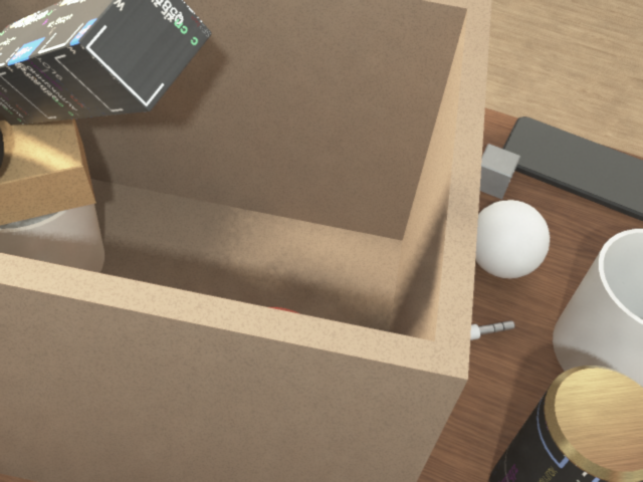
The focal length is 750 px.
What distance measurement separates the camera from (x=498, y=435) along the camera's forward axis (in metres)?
0.512

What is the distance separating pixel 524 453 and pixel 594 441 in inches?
1.90

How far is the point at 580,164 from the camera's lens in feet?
2.224

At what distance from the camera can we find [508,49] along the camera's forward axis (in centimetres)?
225.9

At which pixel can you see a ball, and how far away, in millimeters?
(510, 239), 554 millimeters

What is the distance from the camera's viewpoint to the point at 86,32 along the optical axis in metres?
0.299

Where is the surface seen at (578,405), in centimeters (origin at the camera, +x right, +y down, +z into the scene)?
(13.4, 8.6, 39.4)

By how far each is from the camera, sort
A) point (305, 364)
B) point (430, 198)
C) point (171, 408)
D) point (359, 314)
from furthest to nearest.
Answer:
1. point (359, 314)
2. point (430, 198)
3. point (171, 408)
4. point (305, 364)

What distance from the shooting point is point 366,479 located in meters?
0.372

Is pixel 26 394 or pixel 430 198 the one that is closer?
pixel 26 394

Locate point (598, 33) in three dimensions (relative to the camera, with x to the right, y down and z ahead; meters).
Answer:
(0.866, -0.649, 2.356)

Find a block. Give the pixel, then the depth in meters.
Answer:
[496,170], 0.632 meters

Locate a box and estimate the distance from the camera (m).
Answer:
(94, 58), 0.301 m

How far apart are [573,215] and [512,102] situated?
153.3cm

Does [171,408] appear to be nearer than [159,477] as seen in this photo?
Yes

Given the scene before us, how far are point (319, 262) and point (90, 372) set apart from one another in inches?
10.77

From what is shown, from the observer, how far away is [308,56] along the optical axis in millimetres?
487

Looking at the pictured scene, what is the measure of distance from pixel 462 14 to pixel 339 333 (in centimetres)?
24.0

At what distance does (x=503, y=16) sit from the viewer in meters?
2.367

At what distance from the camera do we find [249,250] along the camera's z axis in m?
0.588
